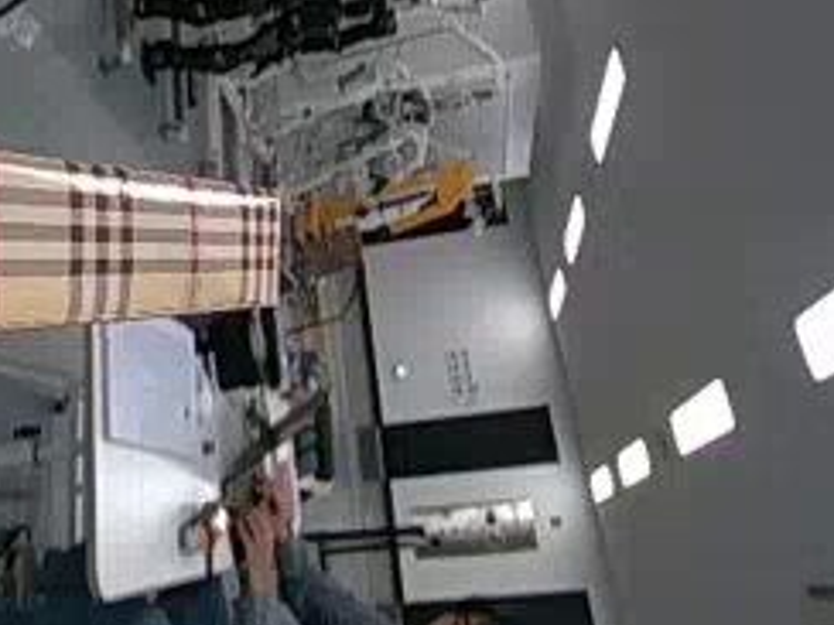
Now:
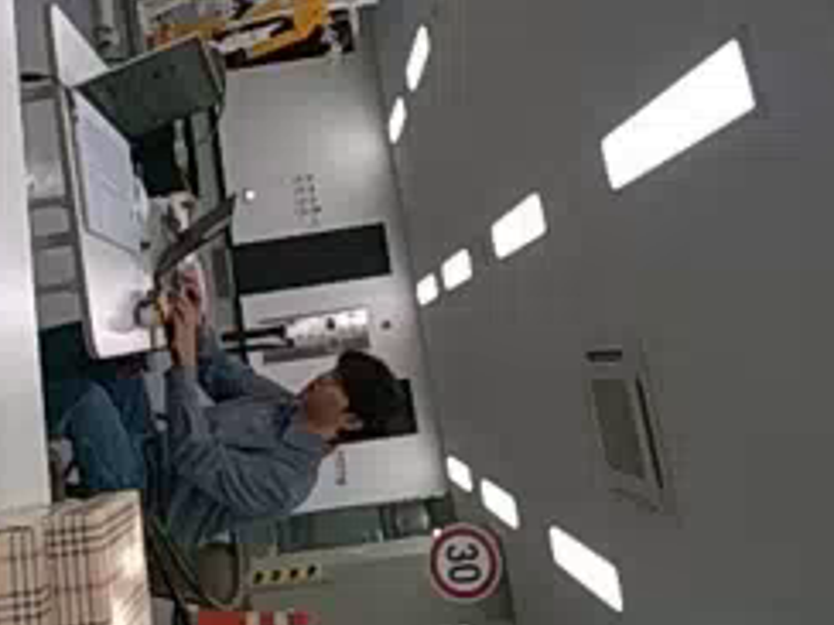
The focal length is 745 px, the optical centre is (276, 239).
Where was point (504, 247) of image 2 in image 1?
[686, 442]
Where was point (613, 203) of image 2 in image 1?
[816, 398]
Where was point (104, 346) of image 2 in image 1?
[117, 581]
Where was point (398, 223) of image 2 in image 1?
[564, 406]
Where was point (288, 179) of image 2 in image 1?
[440, 355]
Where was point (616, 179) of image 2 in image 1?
[818, 368]
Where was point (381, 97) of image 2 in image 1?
[539, 270]
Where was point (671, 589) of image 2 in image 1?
out of view
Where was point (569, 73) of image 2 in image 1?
[744, 244]
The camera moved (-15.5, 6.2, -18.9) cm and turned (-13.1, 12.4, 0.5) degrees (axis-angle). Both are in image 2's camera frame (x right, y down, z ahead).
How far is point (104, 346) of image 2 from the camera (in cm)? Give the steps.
Match in image 1: (117, 581)
Lens distortion: small
Corrected for the turn = (117, 581) rotated by (13.1, -12.4, -0.5) degrees = (-41, 409)
Disparity in x = -41 - 104 = -145 px
Pixels from centre = -41 - 276 = -317 px
Depth = (focal length * move right - pixels from centre * move ahead) / disparity = (745 * (-15.5) - (-317) * (-18.9)) / (-145) = (-11547.5 - 5991.3) / (-145) = -17538.8 / (-145) = 121.0 cm
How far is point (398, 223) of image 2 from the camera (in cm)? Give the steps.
Match in image 1: (564, 406)
Lens distortion: small
Corrected for the turn = (564, 406) rotated by (13.1, -12.4, -0.5) degrees = (386, 226)
Disparity in x = 386 - 398 = -12 px
Pixels from centre = 386 - 276 = 110 px
Depth = (focal length * move right - pixels from centre * move ahead) / disparity = (745 * (-15.5) - 110 * (-18.9)) / (-12) = (-11547.5 - (-2079)) / (-12) = -9468.5 / (-12) = 789.0 cm
